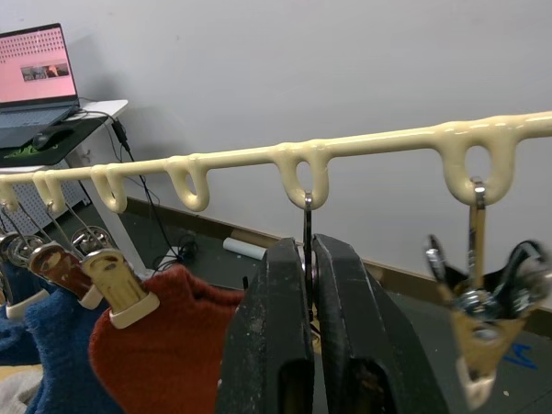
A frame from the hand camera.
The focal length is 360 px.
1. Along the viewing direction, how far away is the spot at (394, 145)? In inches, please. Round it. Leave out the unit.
4
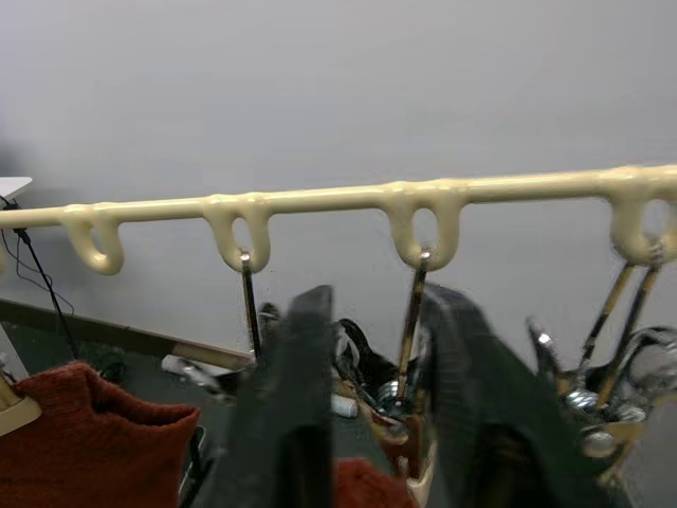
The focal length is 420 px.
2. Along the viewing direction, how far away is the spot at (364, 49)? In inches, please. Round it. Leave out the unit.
26
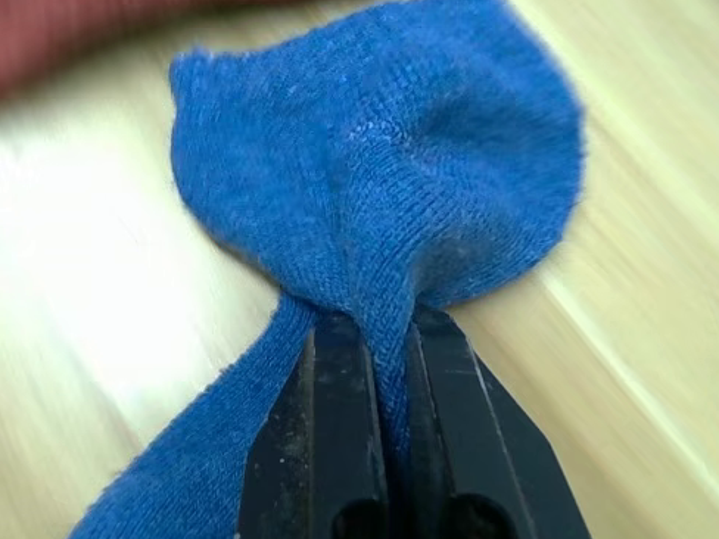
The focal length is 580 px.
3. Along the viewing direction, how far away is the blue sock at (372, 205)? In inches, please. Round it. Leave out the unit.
4
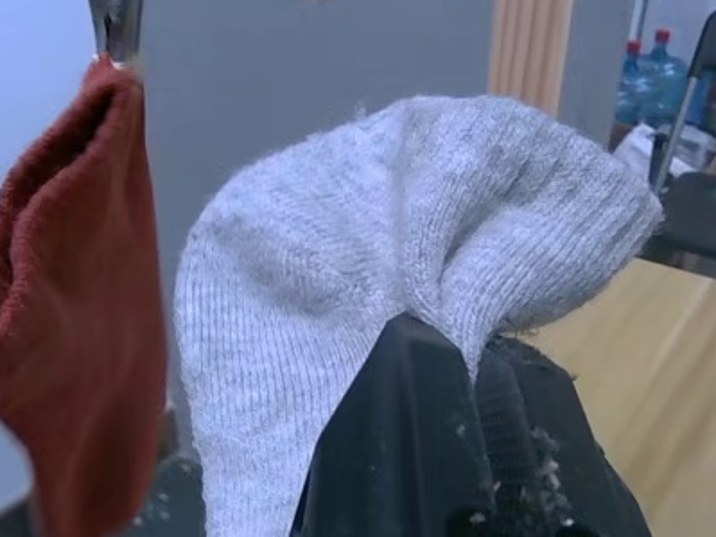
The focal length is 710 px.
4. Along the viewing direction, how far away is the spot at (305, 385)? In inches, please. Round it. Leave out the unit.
4
